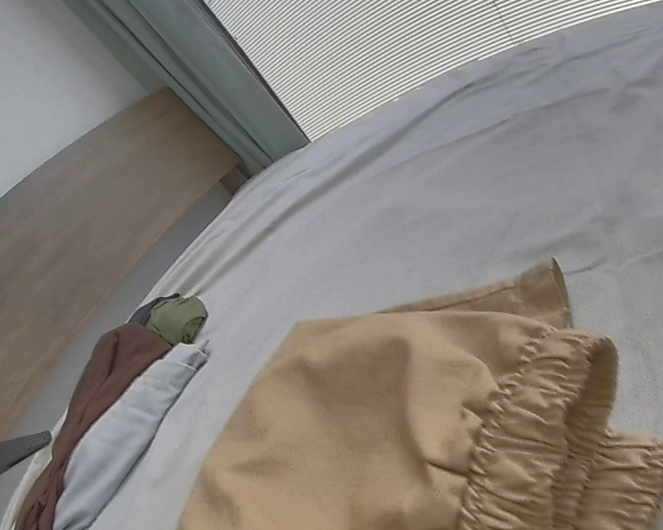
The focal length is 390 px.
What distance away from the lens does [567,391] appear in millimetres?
94

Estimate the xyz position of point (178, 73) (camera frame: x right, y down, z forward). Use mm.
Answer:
(-520, -664, 1286)

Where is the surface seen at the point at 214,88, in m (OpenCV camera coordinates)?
(-0.391, -0.595, 1.290)

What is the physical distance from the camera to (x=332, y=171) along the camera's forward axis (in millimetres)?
747

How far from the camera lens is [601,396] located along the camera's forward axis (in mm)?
96

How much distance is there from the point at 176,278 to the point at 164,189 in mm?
427

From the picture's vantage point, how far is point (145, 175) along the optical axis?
1.20m

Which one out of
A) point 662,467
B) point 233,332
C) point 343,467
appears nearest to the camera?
point 662,467

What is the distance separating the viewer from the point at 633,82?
34.8 centimetres

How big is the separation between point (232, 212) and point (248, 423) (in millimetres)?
991

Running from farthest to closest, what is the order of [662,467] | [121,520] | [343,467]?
1. [121,520]
2. [343,467]
3. [662,467]

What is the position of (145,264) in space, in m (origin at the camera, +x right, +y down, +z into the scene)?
(-0.542, -0.020, 1.112)

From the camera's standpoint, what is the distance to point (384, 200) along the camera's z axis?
45.7cm

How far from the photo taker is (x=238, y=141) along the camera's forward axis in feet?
4.61

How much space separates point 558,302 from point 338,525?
148mm

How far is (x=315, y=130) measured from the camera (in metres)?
1.40

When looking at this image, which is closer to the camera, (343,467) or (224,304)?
(343,467)

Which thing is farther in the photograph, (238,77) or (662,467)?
(238,77)

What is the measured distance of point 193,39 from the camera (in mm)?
1195

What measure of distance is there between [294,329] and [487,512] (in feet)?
0.75

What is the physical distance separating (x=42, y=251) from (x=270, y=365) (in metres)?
0.96

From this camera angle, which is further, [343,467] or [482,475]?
[343,467]

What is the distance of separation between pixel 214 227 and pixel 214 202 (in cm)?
27.5
